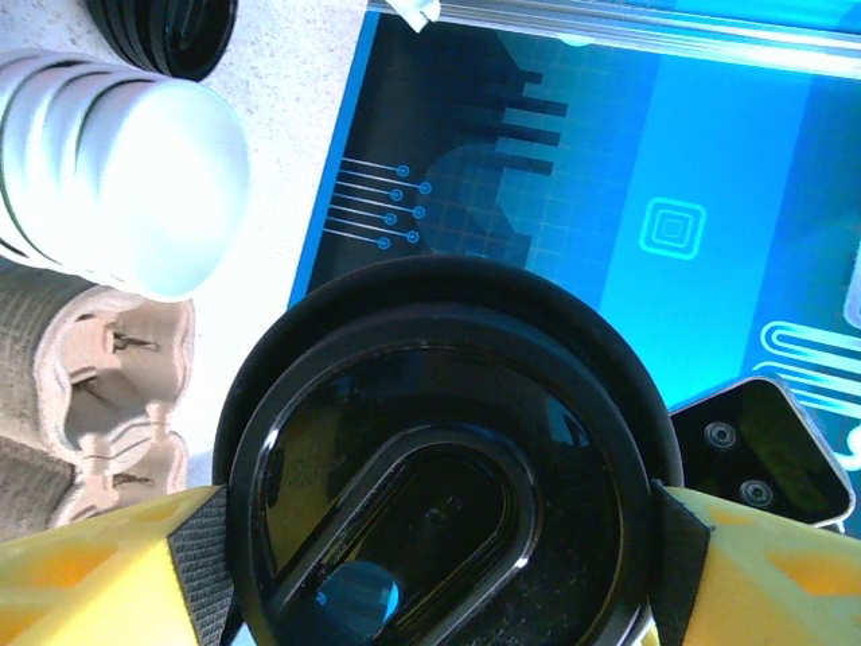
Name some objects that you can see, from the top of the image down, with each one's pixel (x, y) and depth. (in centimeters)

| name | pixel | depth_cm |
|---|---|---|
| white paper cup | [163, 166] | 19.9 |
| blue printed mat | [710, 211] | 68.9 |

